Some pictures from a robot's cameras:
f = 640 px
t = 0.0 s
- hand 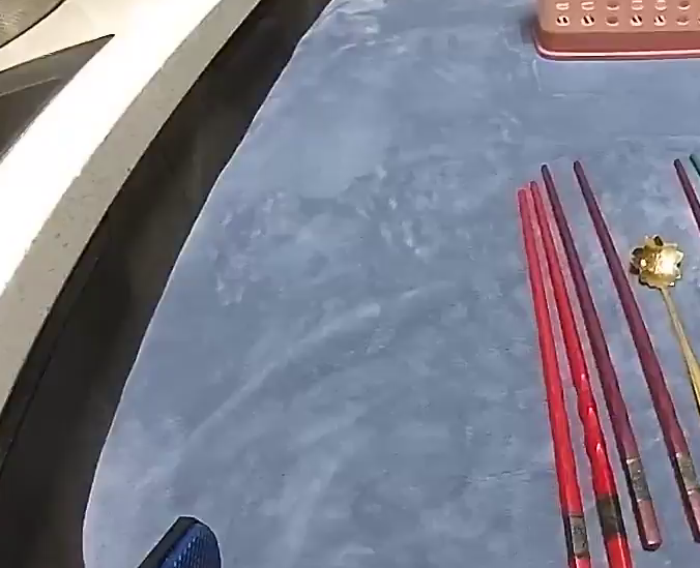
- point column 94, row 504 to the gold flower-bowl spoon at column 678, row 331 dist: 32 centimetres
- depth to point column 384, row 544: 25 centimetres
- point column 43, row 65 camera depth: 60 centimetres
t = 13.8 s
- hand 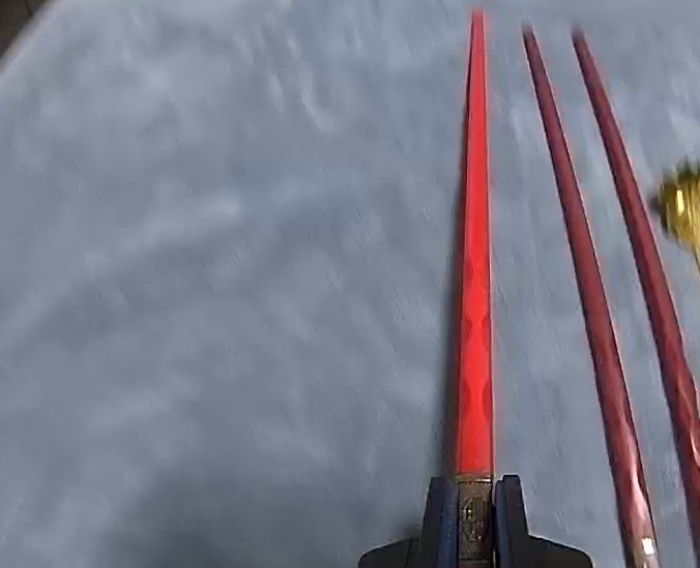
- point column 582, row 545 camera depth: 14 centimetres
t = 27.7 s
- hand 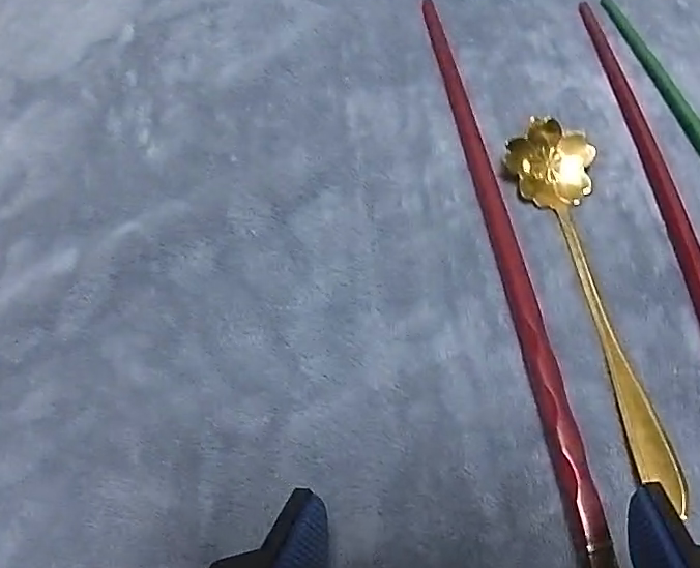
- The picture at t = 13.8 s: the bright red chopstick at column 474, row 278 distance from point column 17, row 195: 17 centimetres
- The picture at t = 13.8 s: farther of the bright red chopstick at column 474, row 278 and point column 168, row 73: point column 168, row 73
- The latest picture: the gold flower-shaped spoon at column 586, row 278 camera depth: 17 centimetres
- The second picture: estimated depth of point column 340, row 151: 21 centimetres
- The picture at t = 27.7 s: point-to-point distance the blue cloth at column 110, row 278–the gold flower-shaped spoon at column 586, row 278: 14 centimetres
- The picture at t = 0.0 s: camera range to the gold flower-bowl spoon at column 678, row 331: 28 centimetres
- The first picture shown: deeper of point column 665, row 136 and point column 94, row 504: point column 665, row 136
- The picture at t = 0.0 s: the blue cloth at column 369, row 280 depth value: 35 centimetres
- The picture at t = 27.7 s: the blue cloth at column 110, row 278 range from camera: 19 centimetres
